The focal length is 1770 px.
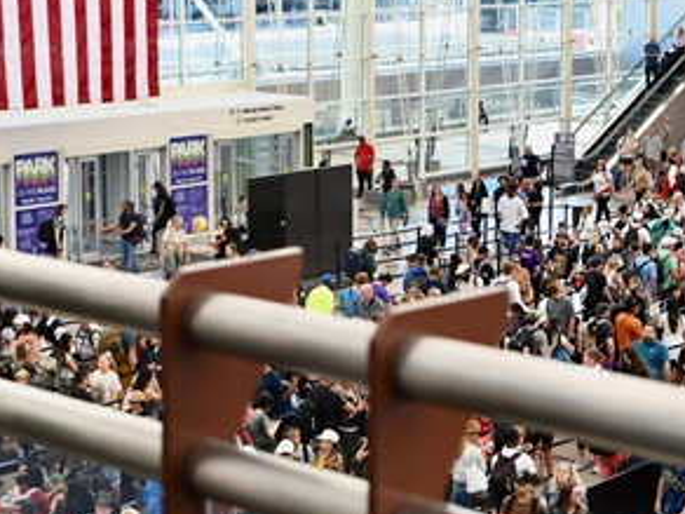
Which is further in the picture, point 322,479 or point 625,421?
point 322,479

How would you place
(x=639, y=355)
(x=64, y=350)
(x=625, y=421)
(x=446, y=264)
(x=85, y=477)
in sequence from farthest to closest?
(x=446, y=264) → (x=639, y=355) → (x=64, y=350) → (x=85, y=477) → (x=625, y=421)

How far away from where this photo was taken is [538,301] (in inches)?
923

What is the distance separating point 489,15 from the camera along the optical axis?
1586 inches

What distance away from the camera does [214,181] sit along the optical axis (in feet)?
102

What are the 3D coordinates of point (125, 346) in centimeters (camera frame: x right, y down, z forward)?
(-29, 12, 240)

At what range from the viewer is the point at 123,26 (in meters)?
24.8

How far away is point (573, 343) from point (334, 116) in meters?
17.8

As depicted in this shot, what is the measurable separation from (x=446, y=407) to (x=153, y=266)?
1095 inches

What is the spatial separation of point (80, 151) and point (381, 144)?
10921 mm

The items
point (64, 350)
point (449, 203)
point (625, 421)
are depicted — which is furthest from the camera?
point (449, 203)

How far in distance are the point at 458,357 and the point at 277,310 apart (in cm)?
20

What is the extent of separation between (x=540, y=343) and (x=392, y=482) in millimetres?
17695

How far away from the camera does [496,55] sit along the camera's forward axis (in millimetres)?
40724

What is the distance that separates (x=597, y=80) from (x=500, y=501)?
1620 inches

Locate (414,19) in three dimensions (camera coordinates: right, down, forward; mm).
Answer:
(1566, -5186, 38595)

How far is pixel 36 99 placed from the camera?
927 inches

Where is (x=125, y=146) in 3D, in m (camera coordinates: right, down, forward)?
(-3.60, -1.83, 29.38)

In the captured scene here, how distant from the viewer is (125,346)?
2404 millimetres

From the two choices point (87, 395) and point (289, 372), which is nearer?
point (289, 372)

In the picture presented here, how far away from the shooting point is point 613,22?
1711 inches

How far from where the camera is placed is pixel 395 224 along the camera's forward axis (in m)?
33.0

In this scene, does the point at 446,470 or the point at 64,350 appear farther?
the point at 64,350
